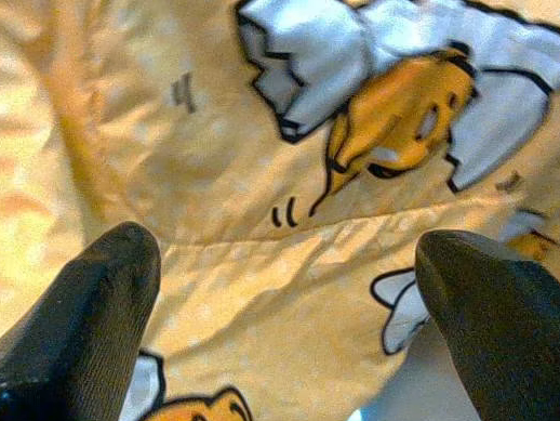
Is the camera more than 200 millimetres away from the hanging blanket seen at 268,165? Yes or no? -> Yes
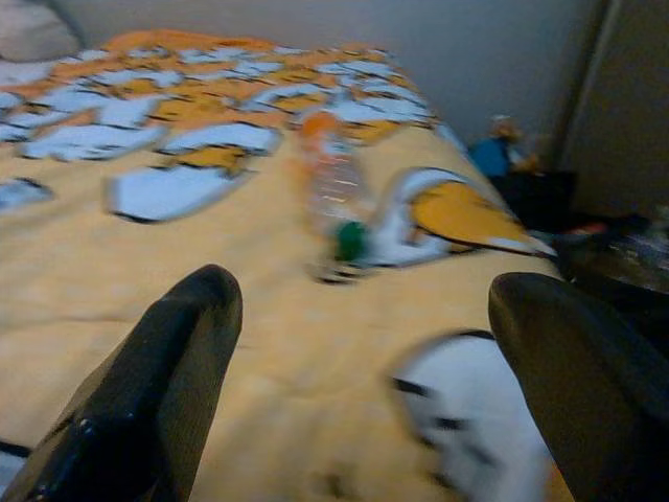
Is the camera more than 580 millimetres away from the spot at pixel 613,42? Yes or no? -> Yes
